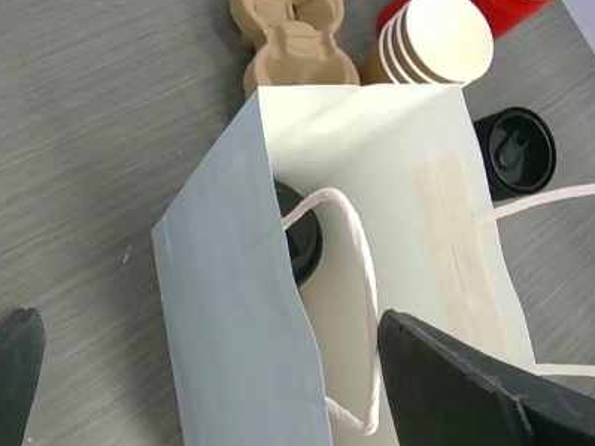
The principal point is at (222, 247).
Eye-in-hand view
How is the black lid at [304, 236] positioned relative to the gripper's fingertips? Answer with x, y, z in cm, where the camera axes are x forward, y right, z down.
25.7, 6.1, -2.6
